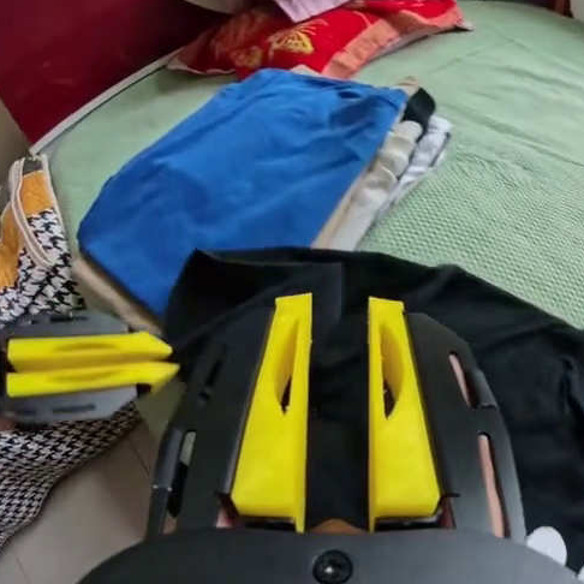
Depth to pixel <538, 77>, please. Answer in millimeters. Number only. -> 474
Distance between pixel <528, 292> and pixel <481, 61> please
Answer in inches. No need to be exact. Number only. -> 22
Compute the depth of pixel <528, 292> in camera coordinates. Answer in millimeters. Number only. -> 268
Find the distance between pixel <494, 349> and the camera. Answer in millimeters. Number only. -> 250
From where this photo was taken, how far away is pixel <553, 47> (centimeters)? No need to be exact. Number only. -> 55
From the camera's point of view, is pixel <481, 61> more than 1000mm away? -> no
